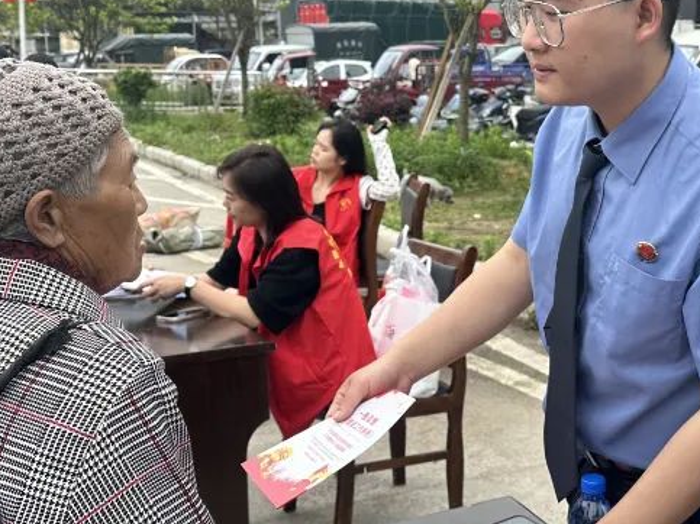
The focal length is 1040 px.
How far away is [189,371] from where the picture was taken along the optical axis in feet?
10.3

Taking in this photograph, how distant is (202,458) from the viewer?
10.4ft

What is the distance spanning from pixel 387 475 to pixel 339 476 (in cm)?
66

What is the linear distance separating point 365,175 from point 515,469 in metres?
1.49

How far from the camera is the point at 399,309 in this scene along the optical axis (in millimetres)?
3286

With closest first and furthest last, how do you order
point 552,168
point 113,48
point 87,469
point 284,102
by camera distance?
1. point 87,469
2. point 552,168
3. point 284,102
4. point 113,48

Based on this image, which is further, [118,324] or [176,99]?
[176,99]

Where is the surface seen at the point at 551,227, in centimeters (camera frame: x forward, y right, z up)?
(173, 34, 6)

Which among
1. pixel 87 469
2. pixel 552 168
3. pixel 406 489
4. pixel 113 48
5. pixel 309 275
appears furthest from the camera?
pixel 113 48

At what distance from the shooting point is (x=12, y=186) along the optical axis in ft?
4.63

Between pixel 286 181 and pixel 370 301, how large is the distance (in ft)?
4.68

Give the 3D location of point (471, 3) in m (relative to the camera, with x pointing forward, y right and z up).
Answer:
(11.28, 1.33, 2.83)

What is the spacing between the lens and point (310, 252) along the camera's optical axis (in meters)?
3.39

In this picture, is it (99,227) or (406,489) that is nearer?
(99,227)

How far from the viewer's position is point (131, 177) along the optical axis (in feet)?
5.06

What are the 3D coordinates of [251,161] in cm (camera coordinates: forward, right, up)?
(339, -30, 32)

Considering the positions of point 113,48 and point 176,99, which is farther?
point 113,48

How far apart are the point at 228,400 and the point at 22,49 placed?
59.3 feet

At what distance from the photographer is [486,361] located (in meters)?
5.36

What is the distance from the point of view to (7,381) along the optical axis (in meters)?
1.34

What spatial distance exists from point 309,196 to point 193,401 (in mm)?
1601

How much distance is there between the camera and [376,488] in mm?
4035

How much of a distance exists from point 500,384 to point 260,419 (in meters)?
2.00
